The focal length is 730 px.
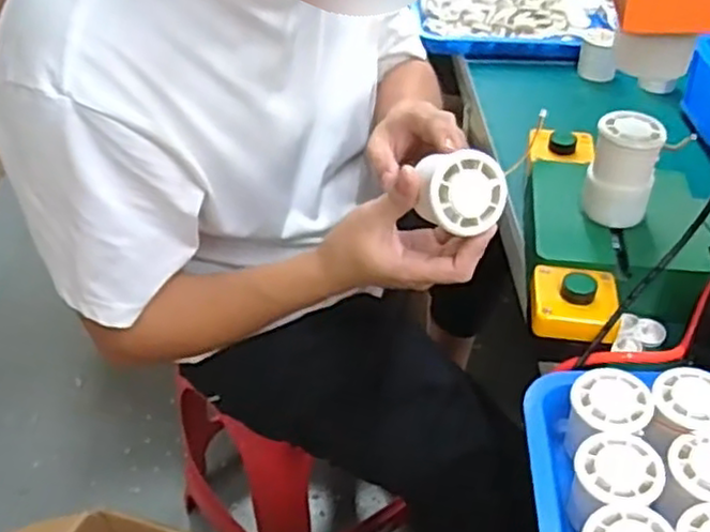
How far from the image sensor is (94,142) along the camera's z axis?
0.59 meters

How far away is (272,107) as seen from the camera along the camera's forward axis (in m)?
0.69

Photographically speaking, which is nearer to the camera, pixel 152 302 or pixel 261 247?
pixel 152 302

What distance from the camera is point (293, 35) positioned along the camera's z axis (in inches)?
27.37

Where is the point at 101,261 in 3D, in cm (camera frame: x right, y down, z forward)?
(-19.8, 0.0, 62.9)

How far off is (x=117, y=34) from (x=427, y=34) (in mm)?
579

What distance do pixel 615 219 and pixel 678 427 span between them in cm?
22.8

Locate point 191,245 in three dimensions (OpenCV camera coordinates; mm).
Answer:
(-140, -15, 681)

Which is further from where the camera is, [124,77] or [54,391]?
[54,391]

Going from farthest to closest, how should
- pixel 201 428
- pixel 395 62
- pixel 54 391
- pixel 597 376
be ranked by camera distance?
1. pixel 54 391
2. pixel 201 428
3. pixel 395 62
4. pixel 597 376

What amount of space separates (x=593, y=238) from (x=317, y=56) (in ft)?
1.03

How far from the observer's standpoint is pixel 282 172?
73.8cm

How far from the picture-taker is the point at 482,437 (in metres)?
0.75

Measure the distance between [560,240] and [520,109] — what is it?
411mm

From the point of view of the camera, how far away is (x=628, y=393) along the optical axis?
0.48 meters

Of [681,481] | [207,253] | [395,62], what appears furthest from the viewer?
[395,62]

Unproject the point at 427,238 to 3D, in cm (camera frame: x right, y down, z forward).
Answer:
(5.9, -2.1, 58.1)

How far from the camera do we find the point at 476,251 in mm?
531

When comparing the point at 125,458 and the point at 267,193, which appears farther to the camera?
the point at 125,458

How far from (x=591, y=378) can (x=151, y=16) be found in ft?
1.36

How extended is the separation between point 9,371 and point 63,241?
107.8 cm

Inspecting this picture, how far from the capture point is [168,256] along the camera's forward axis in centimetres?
66.4

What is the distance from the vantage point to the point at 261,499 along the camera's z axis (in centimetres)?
102.3
